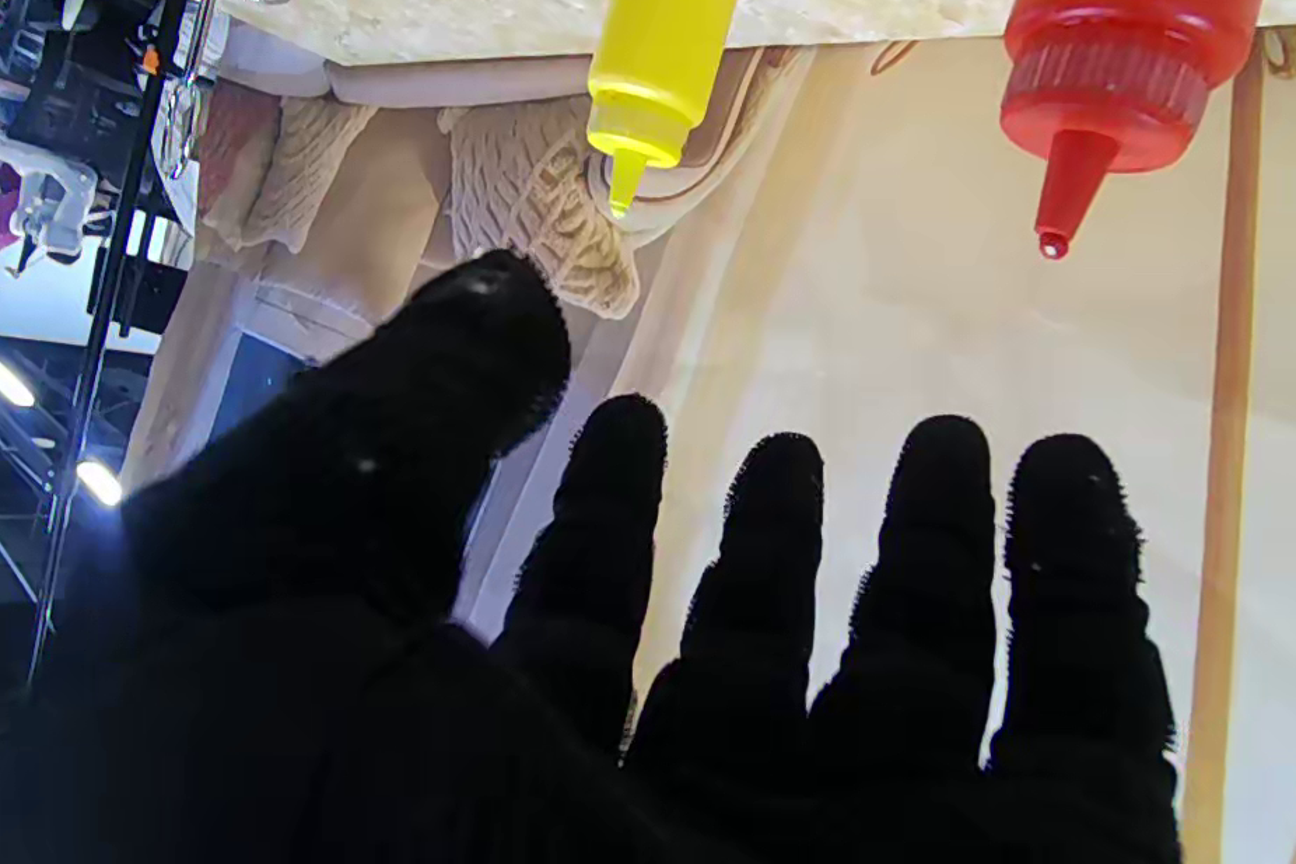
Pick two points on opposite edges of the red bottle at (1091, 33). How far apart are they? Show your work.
Real span ≈ 4.5 cm
Edges: (1011, 11), (1235, 74)
Span in the image = √((1235 − 1011)² + (74 − 11)²) = 233 px
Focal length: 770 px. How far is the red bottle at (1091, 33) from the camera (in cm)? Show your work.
Depth = focal length × real span / span in the image = 770 × 4.5 / 233 = 14.9 cm
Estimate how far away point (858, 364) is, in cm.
40.8
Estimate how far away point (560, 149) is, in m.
0.584
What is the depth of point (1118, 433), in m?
0.350
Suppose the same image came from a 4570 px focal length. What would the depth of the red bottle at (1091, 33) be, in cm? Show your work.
Depth = focal length × real span / span in the image = 4570 × 4.5 / 233 = 88.3 cm
